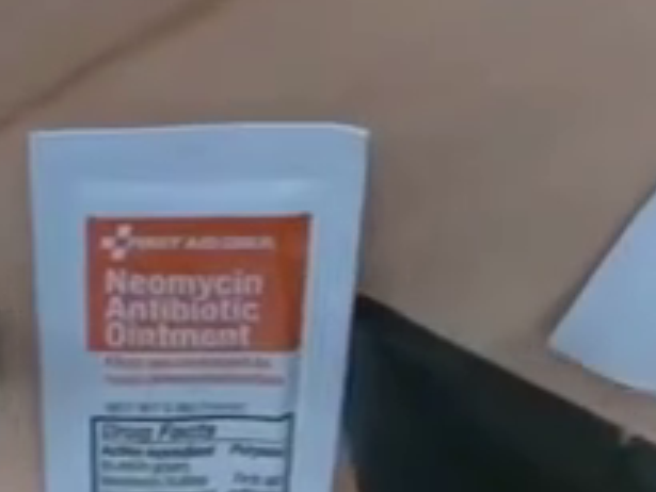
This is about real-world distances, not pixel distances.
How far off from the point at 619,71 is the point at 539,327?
0.087ft

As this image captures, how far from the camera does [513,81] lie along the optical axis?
0.098 metres

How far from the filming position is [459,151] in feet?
0.327

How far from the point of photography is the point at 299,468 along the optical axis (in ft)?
0.368

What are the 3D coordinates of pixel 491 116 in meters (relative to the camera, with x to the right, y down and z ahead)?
(0.014, -0.012, 0.099)

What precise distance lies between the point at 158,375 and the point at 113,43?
35 mm

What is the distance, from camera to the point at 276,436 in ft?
0.360

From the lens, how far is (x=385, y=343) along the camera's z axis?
100 millimetres

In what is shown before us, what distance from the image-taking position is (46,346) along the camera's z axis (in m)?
0.100

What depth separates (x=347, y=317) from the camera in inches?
4.12

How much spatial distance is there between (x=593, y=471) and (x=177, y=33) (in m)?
0.047

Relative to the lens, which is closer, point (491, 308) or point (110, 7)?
point (110, 7)

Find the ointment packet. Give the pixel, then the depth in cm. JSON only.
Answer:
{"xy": [190, 375], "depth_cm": 10.5}

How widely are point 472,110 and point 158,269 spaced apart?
0.105 feet

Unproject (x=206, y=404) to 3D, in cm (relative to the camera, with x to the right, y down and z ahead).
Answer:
(-1.3, 1.6, 10.7)

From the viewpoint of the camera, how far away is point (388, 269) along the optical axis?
0.342 ft
